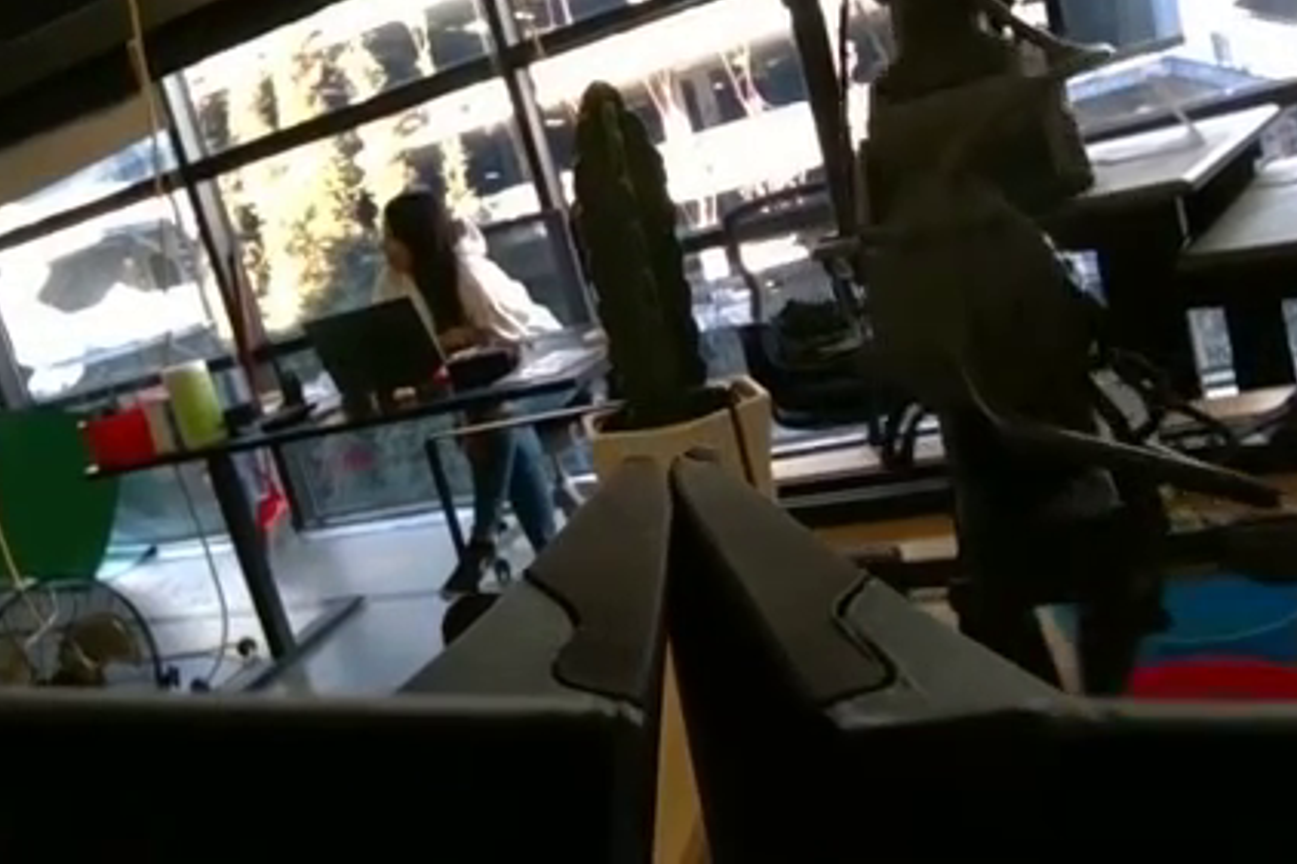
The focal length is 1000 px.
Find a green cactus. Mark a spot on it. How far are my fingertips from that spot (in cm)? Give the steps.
Where the fingertips would meet: at (670, 494), depth ≈ 11.0 cm
Green cactus: at (625, 216), depth ≈ 67.8 cm
Forward = object depth − fingertip depth = 67.8 − 11.0 = 56.8 cm
Right of the fingertips ≈ 2.2 cm
Down from the fingertips ≈ -9.0 cm
Total distance = √(forward² + right² + down²) = √(56.8² + 2.2² + (-9.0)²) = 57.6 cm
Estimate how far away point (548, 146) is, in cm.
347.1
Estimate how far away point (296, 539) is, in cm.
394.6
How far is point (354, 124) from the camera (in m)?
3.681
